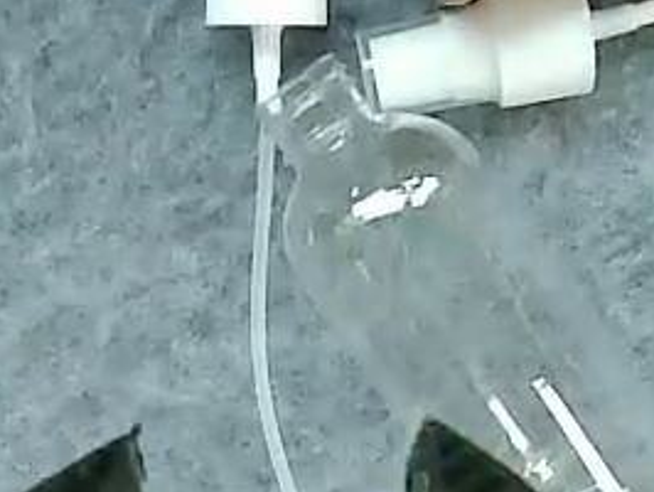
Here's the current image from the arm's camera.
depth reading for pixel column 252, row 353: 0.23m.
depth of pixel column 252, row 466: 0.24m.
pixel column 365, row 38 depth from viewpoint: 0.22m.
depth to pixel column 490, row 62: 0.21m.
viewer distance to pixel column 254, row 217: 0.23m.
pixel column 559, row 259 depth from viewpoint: 0.23m.
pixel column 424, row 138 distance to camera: 0.23m.
